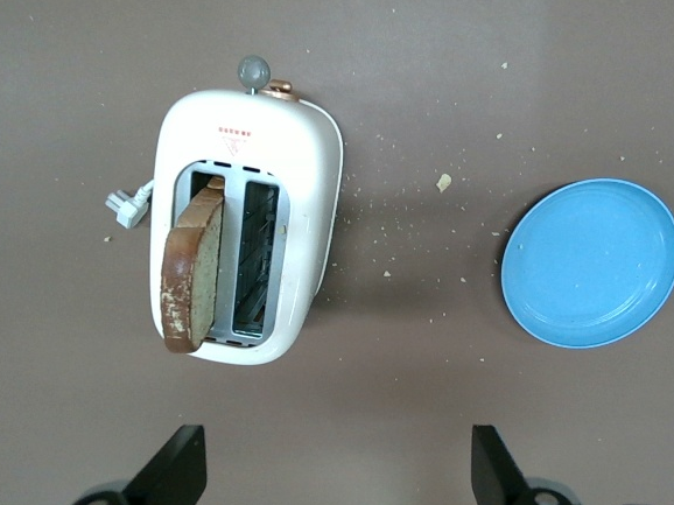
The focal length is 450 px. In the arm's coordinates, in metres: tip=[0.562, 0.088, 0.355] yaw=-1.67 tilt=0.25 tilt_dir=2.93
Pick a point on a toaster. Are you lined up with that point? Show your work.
Toaster: pixel (257, 148)
Going straight down, the gripper lands at: (368, 213)
Gap right in the picture ≈ -0.075 m
Gap up in the picture ≈ 0.086 m
Picture right, in the arm's axes = (cos(yaw), sin(yaw)) = (cos(-1.67), sin(-1.67)) = (-0.099, -0.995)
Picture up, in the arm's axes = (-sin(yaw), cos(yaw)) = (0.995, -0.099)
Move = gap right · picture right + gap up · picture up = -0.075 · (-0.099, -0.995) + 0.086 · (0.995, -0.099) = (0.093, 0.066) m
New position = tip + move = (0.562, 0.088) + (0.093, 0.066) = (0.655, 0.154) m
Distance to move = √(0.093² + 0.066²) = 0.114 m
Lined up (within 0.02 m)? 0.114 ≥ 0.02, so no
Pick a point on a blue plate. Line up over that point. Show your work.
Blue plate: pixel (591, 261)
Going straight down, the gripper lands at: (368, 213)
Gap right in the picture ≈ 0.256 m
Gap up in the picture ≈ -0.058 m
Picture right, in the arm's axes = (cos(yaw), sin(yaw)) = (cos(-1.67), sin(-1.67)) = (-0.099, -0.995)
Picture up, in the arm's axes = (-sin(yaw), cos(yaw)) = (0.995, -0.099)
Move = gap right · picture right + gap up · picture up = 0.256 · (-0.099, -0.995) + (-0.058) · (0.995, -0.099) = (-0.083, -0.249) m
New position = tip + move = (0.562, 0.088) + (-0.083, -0.249) = (0.479, -0.161) m
Distance to move = √((-0.083)² + (-0.249)²) = 0.262 m
Lined up already (within 0.02 m)? 0.262 ≥ 0.02, so no
